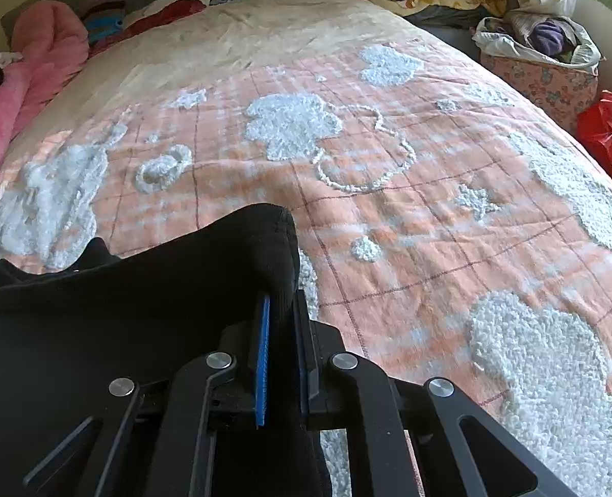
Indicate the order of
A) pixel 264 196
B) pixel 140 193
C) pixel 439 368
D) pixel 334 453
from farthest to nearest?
pixel 140 193
pixel 264 196
pixel 439 368
pixel 334 453

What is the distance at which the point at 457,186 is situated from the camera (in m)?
0.206

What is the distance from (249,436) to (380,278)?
0.107m

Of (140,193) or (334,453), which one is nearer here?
(334,453)

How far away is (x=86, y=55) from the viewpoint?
3.048 feet

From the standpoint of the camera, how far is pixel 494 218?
18.3 cm

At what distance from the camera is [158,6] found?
1.056 meters

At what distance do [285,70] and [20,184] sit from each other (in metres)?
0.445

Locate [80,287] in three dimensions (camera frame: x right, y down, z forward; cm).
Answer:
(-13.9, 2.8, 15.8)

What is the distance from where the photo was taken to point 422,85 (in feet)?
1.002

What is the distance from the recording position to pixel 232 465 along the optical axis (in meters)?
0.095

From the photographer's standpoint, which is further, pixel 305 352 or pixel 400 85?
pixel 400 85

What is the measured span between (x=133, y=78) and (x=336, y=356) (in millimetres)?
713

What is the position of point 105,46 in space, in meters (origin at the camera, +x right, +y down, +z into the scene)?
(-0.938, -0.943, 1.022)

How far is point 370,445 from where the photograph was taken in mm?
51

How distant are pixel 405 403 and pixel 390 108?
0.282 metres

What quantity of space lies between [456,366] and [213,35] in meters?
0.838

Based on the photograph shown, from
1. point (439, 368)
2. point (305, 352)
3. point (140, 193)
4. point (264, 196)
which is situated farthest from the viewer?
point (140, 193)

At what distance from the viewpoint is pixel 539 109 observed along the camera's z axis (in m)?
0.262

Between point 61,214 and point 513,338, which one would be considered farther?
point 61,214

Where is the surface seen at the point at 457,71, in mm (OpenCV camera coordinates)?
(205, -225, 328)

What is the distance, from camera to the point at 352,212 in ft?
0.663

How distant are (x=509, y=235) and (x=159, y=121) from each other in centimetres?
39.3
